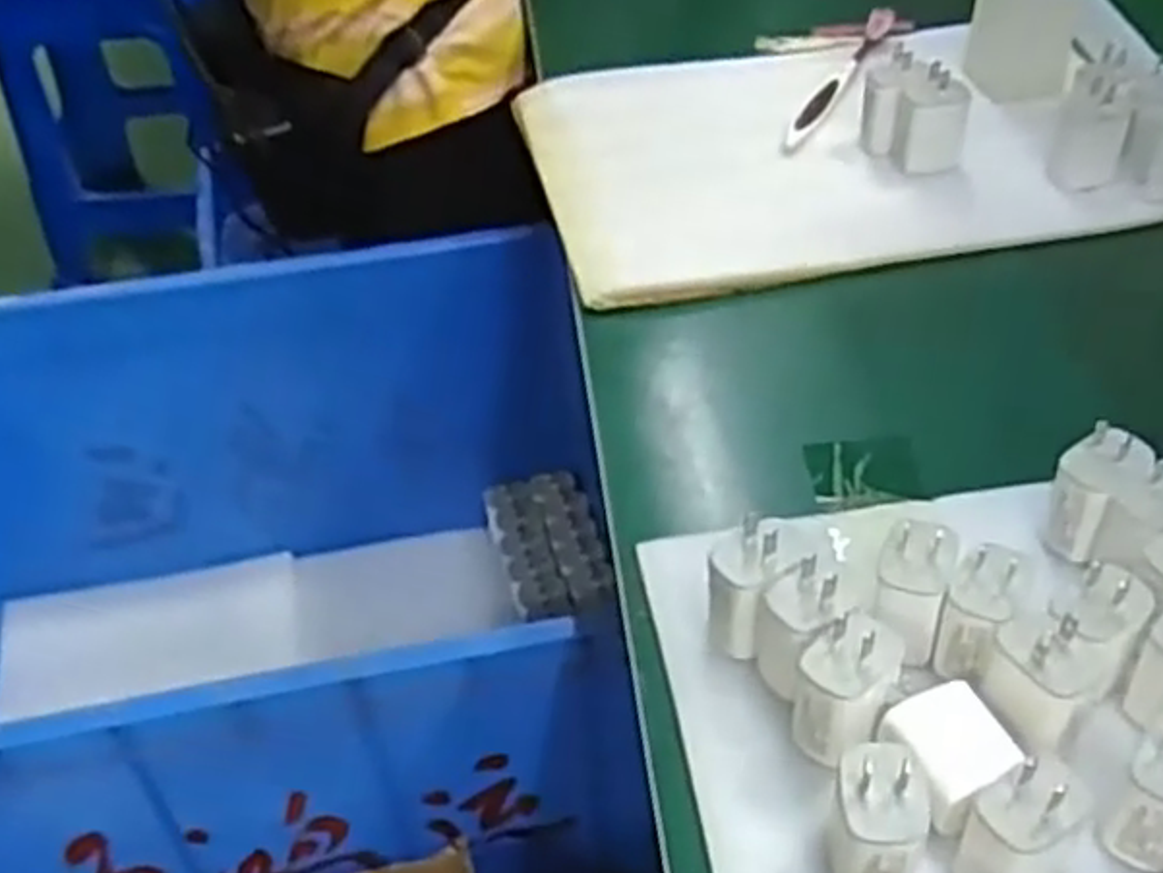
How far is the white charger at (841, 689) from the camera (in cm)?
47.9
